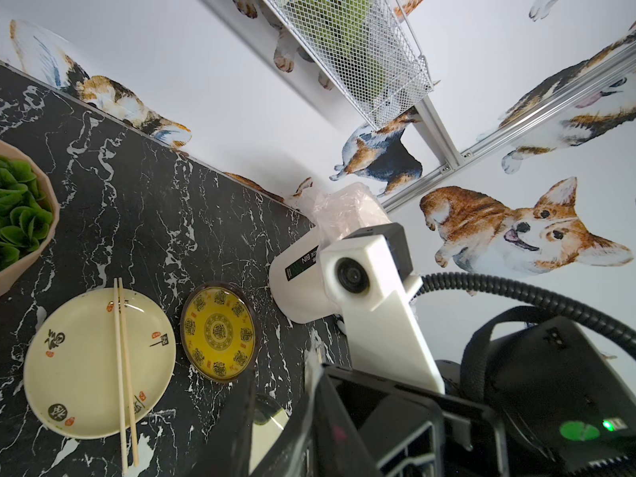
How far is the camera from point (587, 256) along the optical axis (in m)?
0.66

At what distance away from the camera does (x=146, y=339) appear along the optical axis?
1.061 ft

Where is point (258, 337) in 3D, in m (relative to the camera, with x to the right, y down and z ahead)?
(-0.109, 0.166, 0.472)

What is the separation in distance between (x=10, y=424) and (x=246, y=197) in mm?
509

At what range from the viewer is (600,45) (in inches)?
25.80

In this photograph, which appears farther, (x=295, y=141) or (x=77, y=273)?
(x=295, y=141)

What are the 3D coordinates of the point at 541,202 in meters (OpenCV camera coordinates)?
(0.541, -0.083, 0.726)

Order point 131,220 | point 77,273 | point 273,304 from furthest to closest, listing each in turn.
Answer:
point 273,304 > point 131,220 > point 77,273

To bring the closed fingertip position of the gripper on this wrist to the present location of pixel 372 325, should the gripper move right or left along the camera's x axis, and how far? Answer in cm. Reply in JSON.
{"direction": "right", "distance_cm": 4.0}

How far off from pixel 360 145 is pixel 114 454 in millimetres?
718

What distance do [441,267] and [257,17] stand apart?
73.5 centimetres

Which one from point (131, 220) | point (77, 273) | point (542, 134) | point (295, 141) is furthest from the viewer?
point (542, 134)

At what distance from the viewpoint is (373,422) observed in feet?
0.36

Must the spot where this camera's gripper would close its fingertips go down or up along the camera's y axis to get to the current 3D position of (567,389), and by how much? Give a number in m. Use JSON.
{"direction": "down", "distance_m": 0.021}

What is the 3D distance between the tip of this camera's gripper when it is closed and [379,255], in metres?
0.07

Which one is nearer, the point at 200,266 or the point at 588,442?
the point at 588,442

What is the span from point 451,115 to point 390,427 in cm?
76.1

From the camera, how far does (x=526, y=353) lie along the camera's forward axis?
163 mm

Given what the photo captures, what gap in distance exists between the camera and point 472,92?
2.192 ft

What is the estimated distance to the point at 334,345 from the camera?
658 millimetres

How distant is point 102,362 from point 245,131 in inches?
18.92

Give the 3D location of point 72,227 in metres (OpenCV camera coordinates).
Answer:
(-0.320, -0.014, 0.310)

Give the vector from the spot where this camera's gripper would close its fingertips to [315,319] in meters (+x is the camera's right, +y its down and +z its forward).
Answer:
(0.003, 0.117, 0.495)

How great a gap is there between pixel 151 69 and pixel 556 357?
1.984ft

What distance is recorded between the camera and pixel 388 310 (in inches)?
5.45

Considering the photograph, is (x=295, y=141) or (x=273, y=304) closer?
(x=273, y=304)

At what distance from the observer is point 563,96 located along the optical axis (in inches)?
28.79
